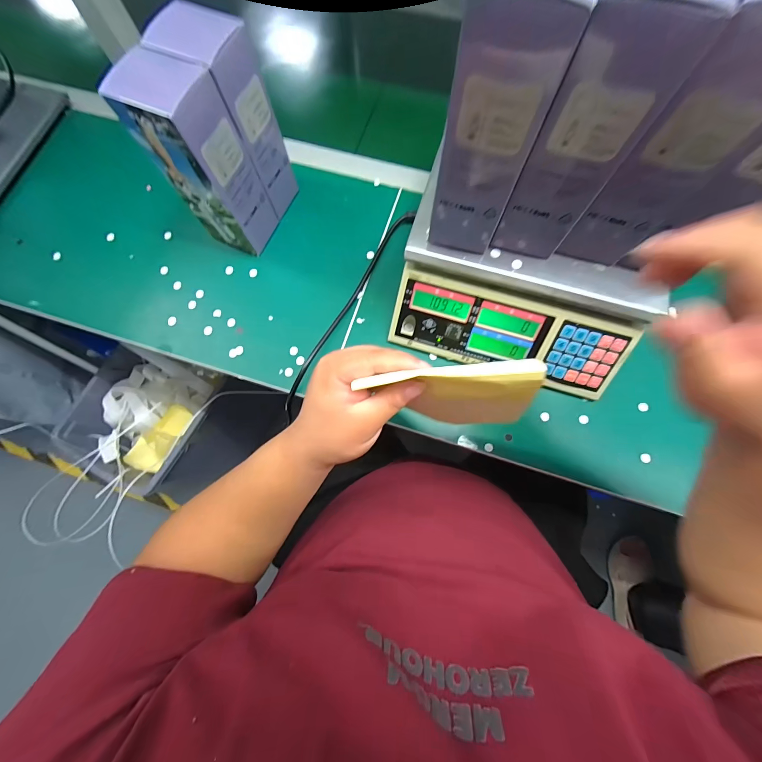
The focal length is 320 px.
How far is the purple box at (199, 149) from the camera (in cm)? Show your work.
Endpoints: (128, 51), (272, 233)
True size ≈ 27.9 cm
Apparent size = √((272 − 128)² + (233 − 51)²) = 232 px
Depth = focal length × true size ÷ apparent size = 320 × 27.9 ÷ 232 = 38.5 cm
